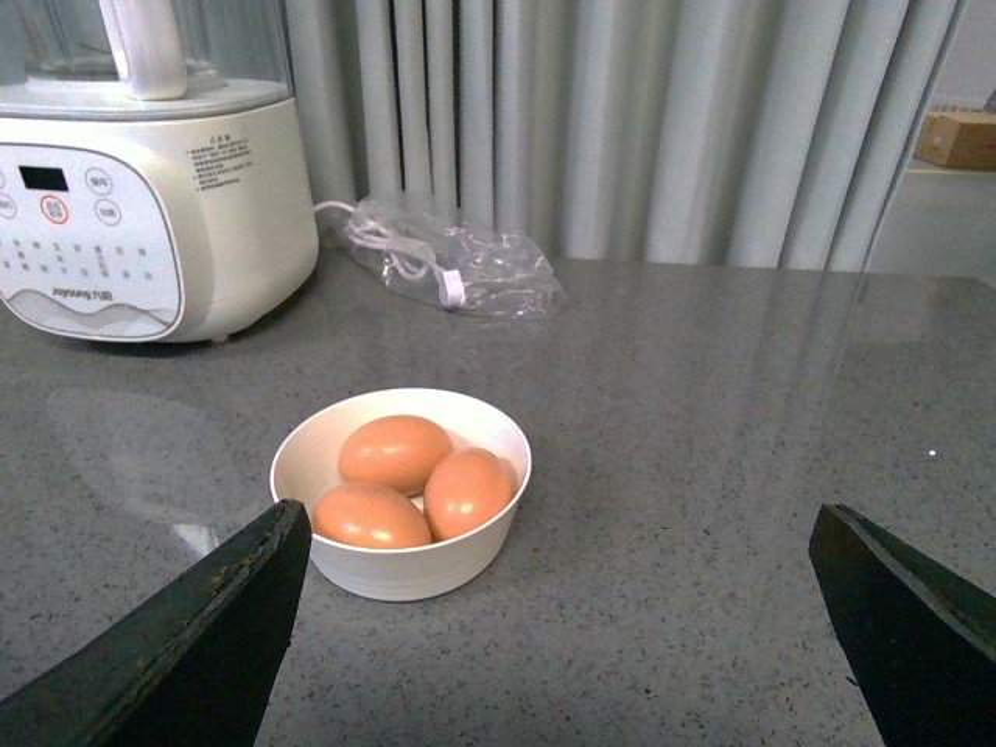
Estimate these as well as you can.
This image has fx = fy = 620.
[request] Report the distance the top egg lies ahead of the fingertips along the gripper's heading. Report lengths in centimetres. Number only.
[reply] 17
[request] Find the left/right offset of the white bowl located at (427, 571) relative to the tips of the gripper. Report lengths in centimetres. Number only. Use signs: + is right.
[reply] -4
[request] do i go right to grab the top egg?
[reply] No
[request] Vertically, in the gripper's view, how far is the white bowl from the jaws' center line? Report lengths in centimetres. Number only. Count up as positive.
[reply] -12
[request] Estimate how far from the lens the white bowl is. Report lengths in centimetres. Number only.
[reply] 25
